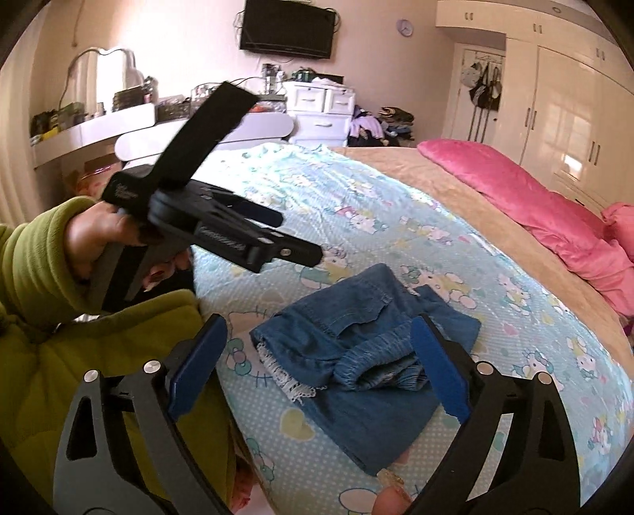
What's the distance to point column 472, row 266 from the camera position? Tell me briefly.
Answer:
Around 41.0 cm.
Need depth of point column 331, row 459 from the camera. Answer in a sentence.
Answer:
I'd say 15.4 cm.
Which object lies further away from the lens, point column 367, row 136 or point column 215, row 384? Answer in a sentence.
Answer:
Point column 367, row 136 is the farther one.
